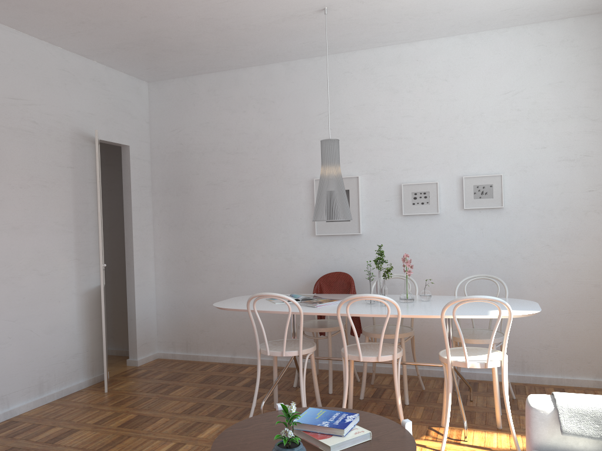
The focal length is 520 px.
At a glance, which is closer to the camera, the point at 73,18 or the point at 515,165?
the point at 73,18

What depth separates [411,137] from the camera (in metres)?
4.54

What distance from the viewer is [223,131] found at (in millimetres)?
5184

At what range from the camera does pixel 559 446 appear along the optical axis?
202 centimetres

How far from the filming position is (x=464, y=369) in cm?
443

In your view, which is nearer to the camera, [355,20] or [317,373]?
[355,20]

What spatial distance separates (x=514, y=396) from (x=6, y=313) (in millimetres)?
3807

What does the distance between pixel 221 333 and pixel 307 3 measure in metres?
3.18

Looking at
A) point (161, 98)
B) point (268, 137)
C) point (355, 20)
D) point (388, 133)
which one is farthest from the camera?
point (161, 98)

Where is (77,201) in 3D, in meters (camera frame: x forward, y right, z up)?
(4.52, -1.93, 0.29)

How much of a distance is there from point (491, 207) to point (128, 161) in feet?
11.3

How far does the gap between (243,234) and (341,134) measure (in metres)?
1.36

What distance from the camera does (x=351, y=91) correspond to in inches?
186

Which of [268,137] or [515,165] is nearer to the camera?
[515,165]

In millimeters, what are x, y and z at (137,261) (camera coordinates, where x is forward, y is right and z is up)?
(5254, -1644, -267)

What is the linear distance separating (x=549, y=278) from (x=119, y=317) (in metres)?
4.29

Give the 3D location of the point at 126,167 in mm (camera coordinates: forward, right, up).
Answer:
(5201, -1745, 675)

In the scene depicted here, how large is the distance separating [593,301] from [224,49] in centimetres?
368

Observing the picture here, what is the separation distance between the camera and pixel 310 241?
489cm

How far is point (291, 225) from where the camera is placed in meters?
4.96

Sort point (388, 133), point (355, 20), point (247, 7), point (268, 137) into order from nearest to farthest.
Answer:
point (247, 7)
point (355, 20)
point (388, 133)
point (268, 137)

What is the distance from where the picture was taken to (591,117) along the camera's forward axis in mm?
4057

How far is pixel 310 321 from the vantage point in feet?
14.9
